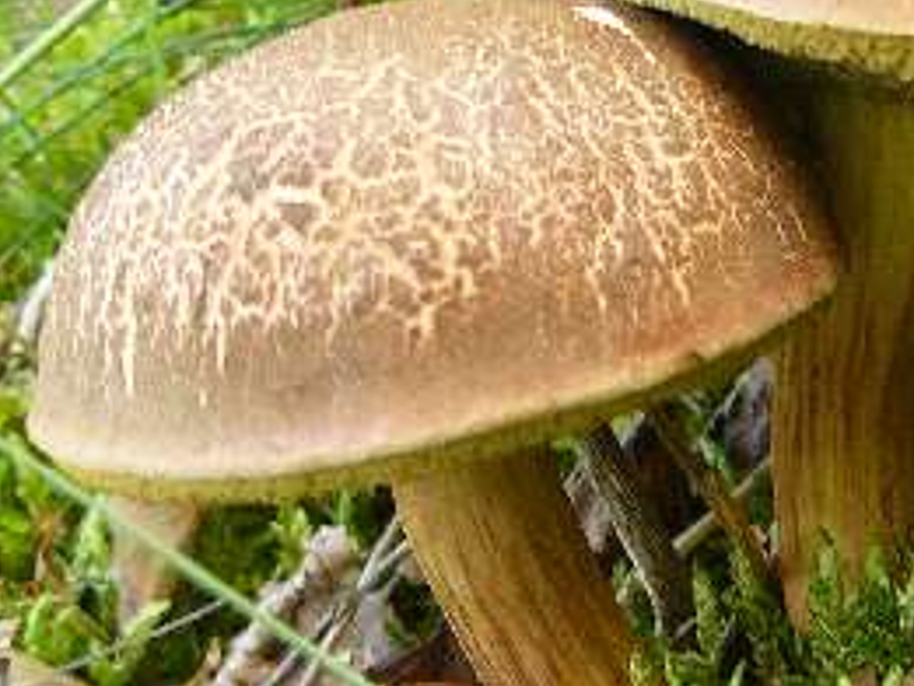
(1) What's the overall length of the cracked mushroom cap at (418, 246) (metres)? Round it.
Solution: 0.06 metres end to end.
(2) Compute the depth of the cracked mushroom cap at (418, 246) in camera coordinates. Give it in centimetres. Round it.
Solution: Maybe 18 centimetres.
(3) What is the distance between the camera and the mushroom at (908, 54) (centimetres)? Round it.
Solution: About 19 centimetres.
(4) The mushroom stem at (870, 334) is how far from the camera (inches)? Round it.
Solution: Roughly 9 inches.
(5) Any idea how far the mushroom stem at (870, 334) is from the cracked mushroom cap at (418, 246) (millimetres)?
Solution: About 61 millimetres.
